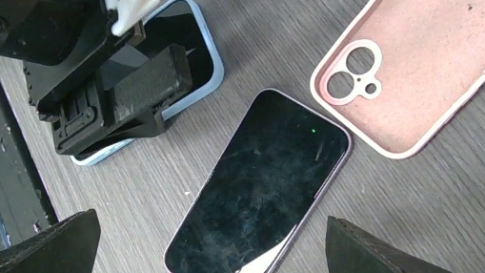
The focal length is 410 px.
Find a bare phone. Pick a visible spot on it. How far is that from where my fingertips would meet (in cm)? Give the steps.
Where the fingertips would meet: pixel (209, 224), depth ≈ 14.9 cm
Bare phone: pixel (284, 157), depth ≈ 26.0 cm
Ahead = object depth - fingertip depth = 26.0 - 14.9 = 11.1 cm
Right of the fingertips ≈ 4.5 cm
Down from the fingertips ≈ -3.0 cm
Total distance = √(ahead² + right² + down²) = √(11.1² + 4.5² + (-3.0)²) = 12.3 cm
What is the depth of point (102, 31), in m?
0.191
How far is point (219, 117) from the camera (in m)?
0.291
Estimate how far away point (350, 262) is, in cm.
12.2
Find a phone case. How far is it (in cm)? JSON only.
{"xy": [463, 0], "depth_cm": 21.8}
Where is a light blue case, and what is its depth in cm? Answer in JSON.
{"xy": [216, 80], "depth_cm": 28.9}
